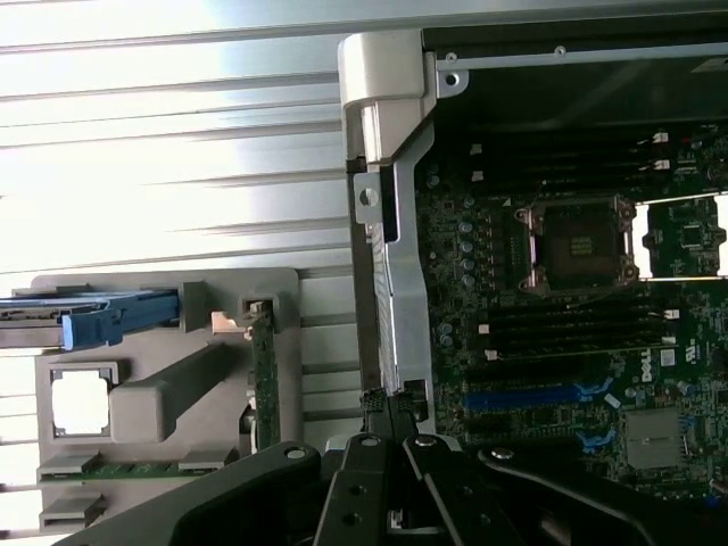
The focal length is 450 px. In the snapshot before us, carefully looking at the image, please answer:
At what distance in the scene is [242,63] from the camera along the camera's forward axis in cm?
36.5

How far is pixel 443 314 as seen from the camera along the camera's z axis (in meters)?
0.35

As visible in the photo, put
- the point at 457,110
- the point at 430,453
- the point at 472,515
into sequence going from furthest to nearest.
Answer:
the point at 457,110 > the point at 430,453 > the point at 472,515

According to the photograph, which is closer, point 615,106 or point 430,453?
point 430,453

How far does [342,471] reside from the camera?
0.09 metres

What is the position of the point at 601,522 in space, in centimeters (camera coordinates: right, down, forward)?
(4.4, 4.5, 8.2)

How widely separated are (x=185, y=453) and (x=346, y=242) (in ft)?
0.72

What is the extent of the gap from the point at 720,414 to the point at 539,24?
349 mm

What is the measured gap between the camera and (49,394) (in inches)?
14.25

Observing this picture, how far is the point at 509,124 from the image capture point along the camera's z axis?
0.34 metres

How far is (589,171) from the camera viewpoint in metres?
0.35

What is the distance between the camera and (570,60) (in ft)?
0.67

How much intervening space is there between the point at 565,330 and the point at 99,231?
389 millimetres

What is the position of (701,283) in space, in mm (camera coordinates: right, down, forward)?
(274, 4, 358)

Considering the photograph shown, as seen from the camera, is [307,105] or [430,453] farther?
[307,105]

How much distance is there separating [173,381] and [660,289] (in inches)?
14.34

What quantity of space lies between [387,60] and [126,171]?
0.876 feet

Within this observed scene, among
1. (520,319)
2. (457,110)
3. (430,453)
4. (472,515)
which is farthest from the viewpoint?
(520,319)

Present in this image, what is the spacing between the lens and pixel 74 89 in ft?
1.20

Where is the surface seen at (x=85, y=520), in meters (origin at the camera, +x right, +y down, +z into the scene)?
(-0.216, 0.189, 0.346)

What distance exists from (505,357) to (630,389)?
119mm

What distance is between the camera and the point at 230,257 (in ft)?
1.22

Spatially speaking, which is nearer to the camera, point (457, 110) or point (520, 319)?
point (457, 110)
